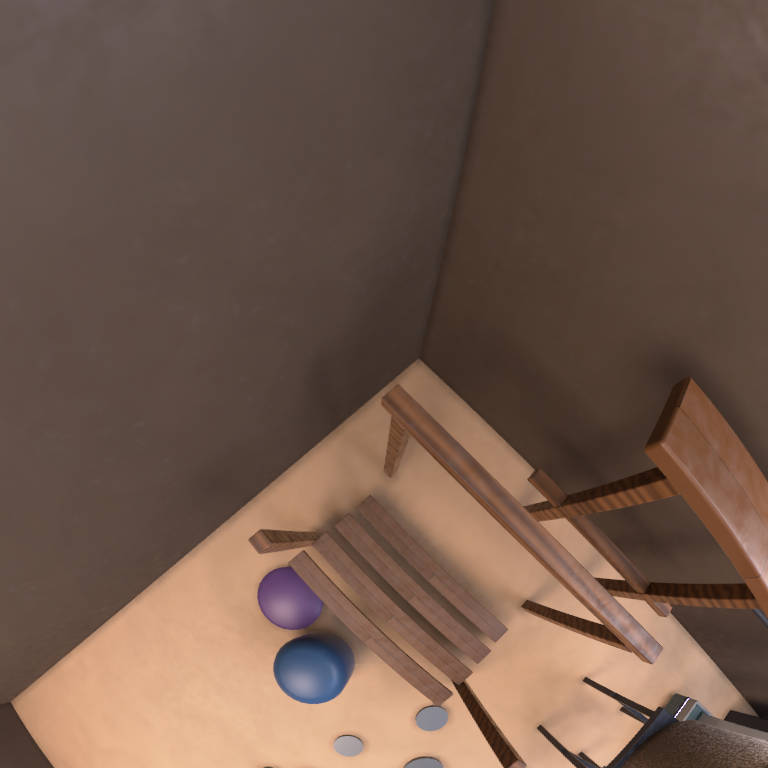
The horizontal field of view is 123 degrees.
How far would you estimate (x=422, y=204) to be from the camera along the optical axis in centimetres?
90.8

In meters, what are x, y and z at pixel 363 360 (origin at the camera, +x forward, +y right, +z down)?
(1.428, -0.082, -0.094)

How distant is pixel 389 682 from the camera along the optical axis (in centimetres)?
128.7

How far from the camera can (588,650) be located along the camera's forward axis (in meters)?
1.314

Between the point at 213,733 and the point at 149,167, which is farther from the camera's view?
the point at 213,733

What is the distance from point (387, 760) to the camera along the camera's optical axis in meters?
1.077

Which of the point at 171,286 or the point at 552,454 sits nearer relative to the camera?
the point at 171,286

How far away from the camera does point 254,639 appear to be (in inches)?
53.07

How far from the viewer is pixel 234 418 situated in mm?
1008

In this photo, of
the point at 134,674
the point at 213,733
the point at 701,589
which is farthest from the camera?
the point at 134,674

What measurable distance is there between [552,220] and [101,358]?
3.473 ft

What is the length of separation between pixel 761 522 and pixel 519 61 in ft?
3.723

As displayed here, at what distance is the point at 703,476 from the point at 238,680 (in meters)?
2.016

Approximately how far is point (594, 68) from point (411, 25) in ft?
1.206

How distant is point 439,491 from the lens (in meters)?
1.690

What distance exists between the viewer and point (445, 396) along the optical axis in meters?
1.896

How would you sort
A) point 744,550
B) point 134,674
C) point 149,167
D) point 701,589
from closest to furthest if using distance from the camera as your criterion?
point 149,167 < point 744,550 < point 701,589 < point 134,674

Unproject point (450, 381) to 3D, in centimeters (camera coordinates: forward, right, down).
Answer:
(186.5, 35.2, -1.3)

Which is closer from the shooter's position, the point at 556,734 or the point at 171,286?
the point at 171,286

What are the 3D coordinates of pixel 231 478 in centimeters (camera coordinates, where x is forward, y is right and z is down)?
(128.9, -60.2, 37.3)

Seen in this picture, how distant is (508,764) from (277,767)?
4.544 feet

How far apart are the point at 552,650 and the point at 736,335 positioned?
169.1 centimetres

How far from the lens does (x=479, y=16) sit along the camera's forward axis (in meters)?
0.452
